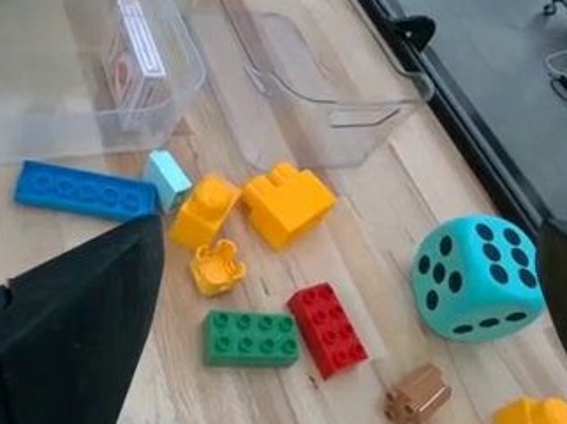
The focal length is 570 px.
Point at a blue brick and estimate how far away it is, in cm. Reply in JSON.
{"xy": [58, 187], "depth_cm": 42.0}
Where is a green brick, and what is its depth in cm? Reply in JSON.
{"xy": [250, 336], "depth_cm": 39.3}
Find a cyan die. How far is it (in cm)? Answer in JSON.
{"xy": [478, 291], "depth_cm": 44.2}
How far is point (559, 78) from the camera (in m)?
3.150
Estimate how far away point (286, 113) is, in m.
0.591
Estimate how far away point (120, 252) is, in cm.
8.7
